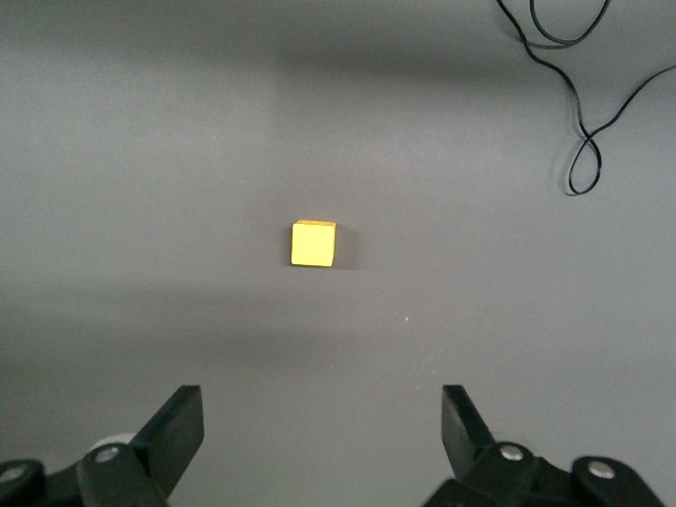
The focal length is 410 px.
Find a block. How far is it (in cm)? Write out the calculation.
Location: (313, 238)
Endpoints: (311, 266), (314, 221)
Size in pixels = √((314 - 311)² + (266 - 221)²) = 45 px
Real size ≈ 5.4 cm
Distance = focal length × real size / size in pixels = 410 × 5.4 / 45 = 49.2 cm
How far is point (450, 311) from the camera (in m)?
0.557
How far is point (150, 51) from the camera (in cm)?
50.7
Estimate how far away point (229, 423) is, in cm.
58.8
